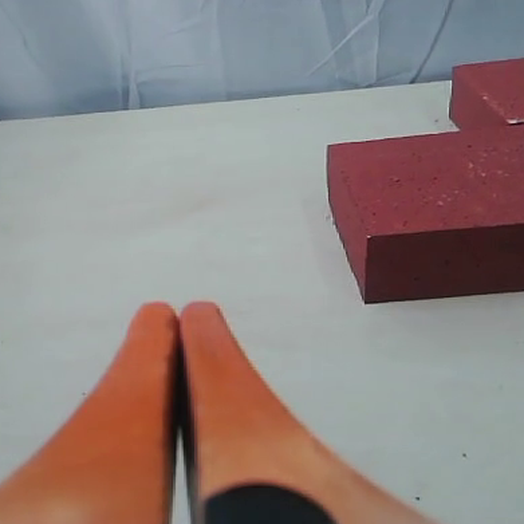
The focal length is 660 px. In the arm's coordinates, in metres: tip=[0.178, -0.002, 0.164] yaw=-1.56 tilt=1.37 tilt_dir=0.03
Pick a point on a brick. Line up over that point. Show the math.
Brick: pixel (487, 209)
Going straight down, the gripper lands: below the picture
Error right in the picture ≈ 0.175 m
Error up in the picture ≈ 0.237 m
Picture right, in the arm's axes = (cos(yaw), sin(yaw)) = (cos(-1.56), sin(-1.56)) = (0.011, -1.000)
Picture up, in the arm's axes = (-sin(yaw), cos(yaw)) = (1.000, 0.011)
Move = error right × picture right + error up × picture up = 0.175 × (0.011, -1.000) + 0.237 × (1.000, 0.011) = (0.239, -0.172) m
New position = tip + move = (0.178, -0.002) + (0.239, -0.172) = (0.417, -0.174) m
Length of the move = √(0.239² + (-0.172)²) = 0.294 m
Already lined up (within 0.02 m)? 0.294 ≥ 0.02, so no
